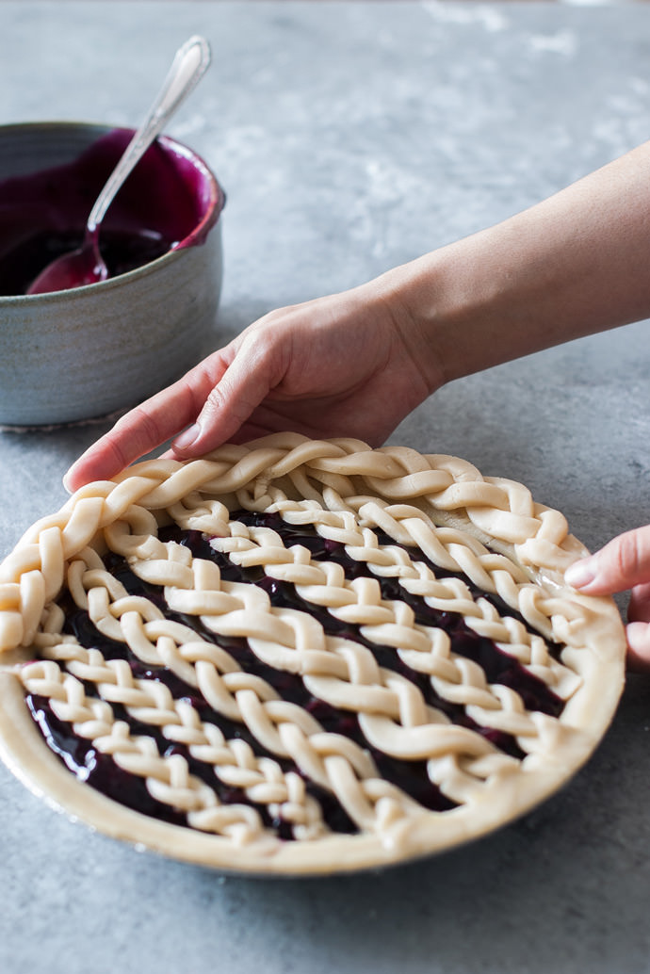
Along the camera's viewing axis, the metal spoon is 25.9 in out.
